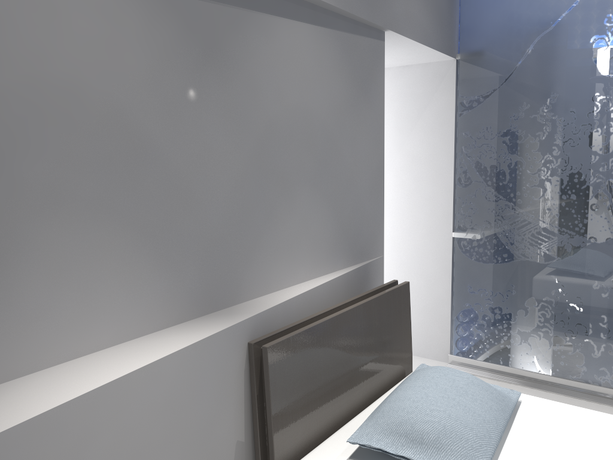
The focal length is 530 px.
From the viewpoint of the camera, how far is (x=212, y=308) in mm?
1746

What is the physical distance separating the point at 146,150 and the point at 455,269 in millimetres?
2492

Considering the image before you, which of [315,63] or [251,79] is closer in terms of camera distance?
[251,79]

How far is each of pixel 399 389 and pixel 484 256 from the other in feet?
5.56

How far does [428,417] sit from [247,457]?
0.60 m

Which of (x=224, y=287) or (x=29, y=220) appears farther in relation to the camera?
(x=224, y=287)

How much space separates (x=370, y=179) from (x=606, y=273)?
4.96 feet

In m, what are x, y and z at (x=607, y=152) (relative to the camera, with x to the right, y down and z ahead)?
(1.64, -0.42, 2.89)

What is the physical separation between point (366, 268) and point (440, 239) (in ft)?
3.91

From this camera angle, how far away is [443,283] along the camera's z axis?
357 centimetres

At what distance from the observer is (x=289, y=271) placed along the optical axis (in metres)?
2.07

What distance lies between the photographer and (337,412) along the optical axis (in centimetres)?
198

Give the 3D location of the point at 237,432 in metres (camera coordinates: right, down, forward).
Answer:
(-0.22, 0.64, 1.67)

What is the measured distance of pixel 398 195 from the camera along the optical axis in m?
3.68

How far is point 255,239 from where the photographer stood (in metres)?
1.90

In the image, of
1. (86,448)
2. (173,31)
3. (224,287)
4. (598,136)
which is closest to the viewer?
(86,448)

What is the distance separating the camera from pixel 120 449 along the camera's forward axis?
1.26 meters

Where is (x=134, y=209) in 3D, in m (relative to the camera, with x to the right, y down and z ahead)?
(-0.48, -0.06, 1.48)

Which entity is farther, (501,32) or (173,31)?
(501,32)

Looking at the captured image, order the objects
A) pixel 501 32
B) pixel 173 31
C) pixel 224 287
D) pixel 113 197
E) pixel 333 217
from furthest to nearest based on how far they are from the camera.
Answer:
pixel 501 32, pixel 333 217, pixel 224 287, pixel 173 31, pixel 113 197

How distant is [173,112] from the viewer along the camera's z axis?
156 centimetres

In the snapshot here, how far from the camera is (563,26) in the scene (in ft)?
9.67

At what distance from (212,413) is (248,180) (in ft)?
2.53
